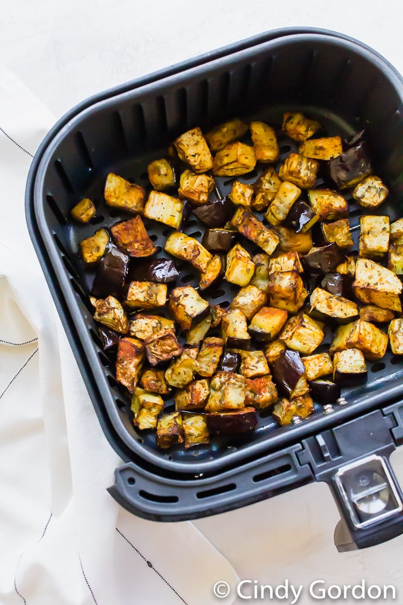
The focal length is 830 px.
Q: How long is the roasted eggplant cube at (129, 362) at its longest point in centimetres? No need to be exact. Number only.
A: 3
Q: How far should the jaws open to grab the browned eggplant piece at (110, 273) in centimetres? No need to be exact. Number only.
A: 2
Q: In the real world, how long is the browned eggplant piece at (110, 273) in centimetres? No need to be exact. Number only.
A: 3
